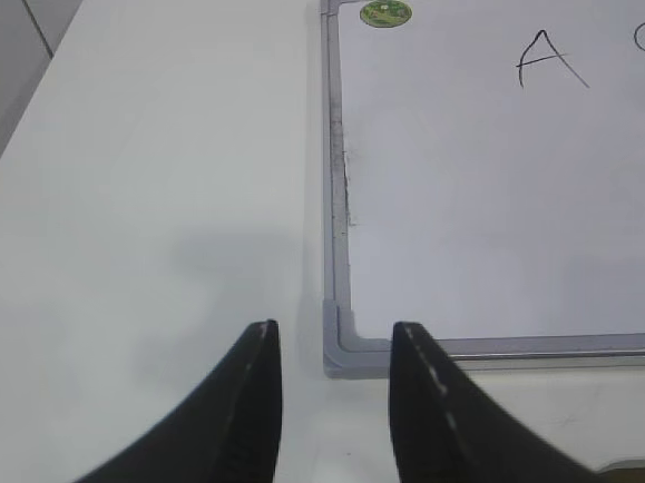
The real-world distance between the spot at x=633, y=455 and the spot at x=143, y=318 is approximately 301mm.
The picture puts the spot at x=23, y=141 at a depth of 470mm.
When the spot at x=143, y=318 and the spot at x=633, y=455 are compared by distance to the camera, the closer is the spot at x=633, y=455.
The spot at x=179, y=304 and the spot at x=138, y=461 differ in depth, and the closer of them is the spot at x=138, y=461.
